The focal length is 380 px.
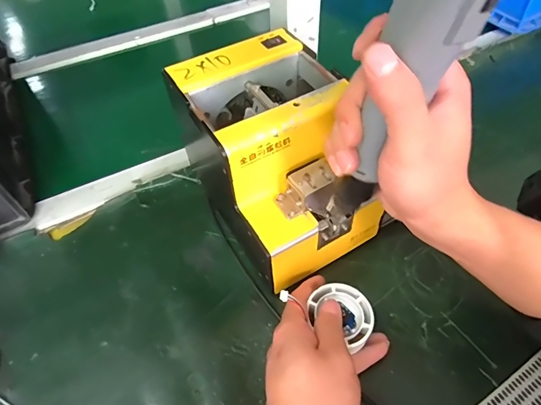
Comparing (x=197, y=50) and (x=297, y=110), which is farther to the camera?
(x=197, y=50)

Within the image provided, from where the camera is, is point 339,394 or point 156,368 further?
point 156,368

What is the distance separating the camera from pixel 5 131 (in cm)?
48.3

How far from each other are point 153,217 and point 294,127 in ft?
0.68

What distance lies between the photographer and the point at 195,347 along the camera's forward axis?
321 mm

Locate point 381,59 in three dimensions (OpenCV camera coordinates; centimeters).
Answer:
(5.2, -6.7, 17.5)

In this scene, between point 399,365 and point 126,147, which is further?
point 126,147

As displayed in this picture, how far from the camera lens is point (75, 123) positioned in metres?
1.18

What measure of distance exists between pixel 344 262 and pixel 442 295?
9.2 cm

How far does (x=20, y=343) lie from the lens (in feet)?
1.13

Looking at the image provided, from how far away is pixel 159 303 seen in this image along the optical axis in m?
0.35

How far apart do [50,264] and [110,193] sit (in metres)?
0.10

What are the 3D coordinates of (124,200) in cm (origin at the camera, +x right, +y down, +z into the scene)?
(-16.4, -0.2, 43.0)

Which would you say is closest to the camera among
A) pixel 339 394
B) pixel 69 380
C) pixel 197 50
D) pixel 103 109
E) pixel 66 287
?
pixel 339 394

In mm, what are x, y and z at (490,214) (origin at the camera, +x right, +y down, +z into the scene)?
(135, 7, 227)

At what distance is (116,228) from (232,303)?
0.16 metres

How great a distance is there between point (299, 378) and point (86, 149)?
1178 mm

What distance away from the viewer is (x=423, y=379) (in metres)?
0.30

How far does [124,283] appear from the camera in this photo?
37.0 centimetres

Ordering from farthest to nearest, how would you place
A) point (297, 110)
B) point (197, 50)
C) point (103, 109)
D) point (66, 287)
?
point (103, 109) > point (197, 50) > point (66, 287) > point (297, 110)

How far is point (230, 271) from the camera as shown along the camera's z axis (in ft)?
1.21

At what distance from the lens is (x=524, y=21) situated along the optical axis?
580 mm

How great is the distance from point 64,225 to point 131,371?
19.1 cm
